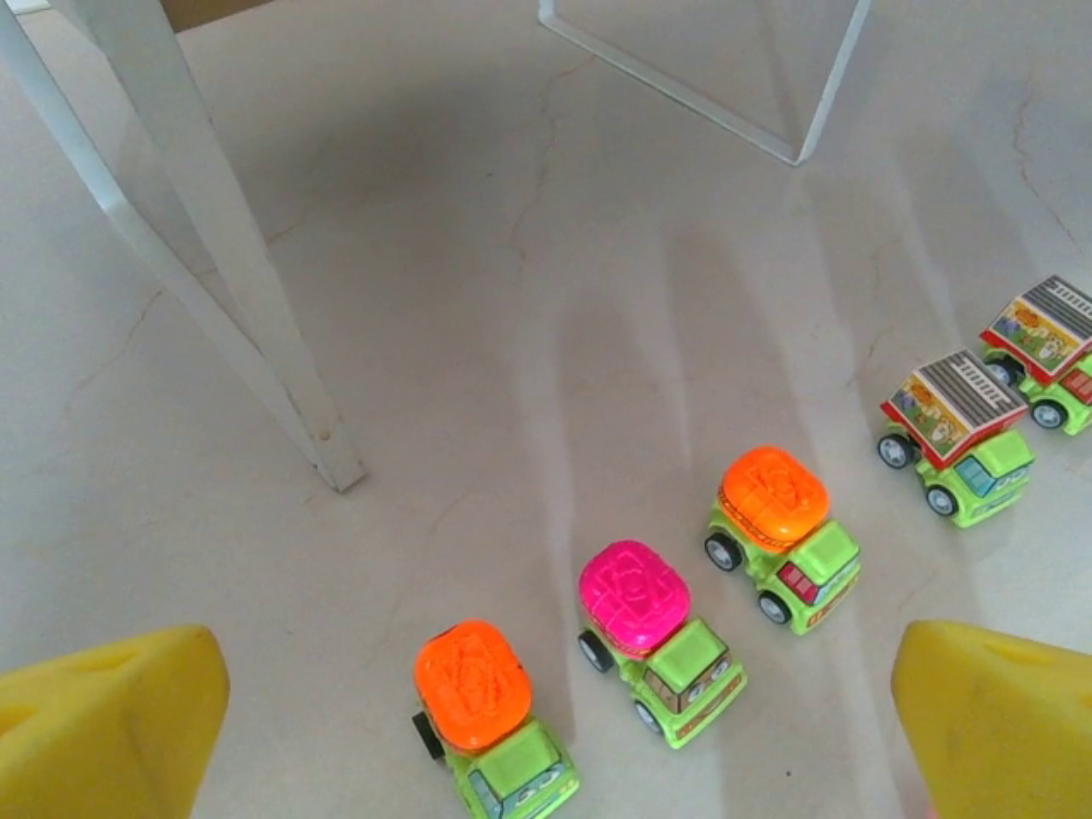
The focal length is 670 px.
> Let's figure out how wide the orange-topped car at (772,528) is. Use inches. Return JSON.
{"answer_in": 2.0}
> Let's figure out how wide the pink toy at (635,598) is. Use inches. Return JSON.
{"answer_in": 1.1}
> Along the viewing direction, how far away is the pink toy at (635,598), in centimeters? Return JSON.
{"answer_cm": 18.0}
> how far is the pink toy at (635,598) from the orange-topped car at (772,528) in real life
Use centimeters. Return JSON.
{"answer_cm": 4.7}
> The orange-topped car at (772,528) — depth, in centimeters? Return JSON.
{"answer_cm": 19.4}
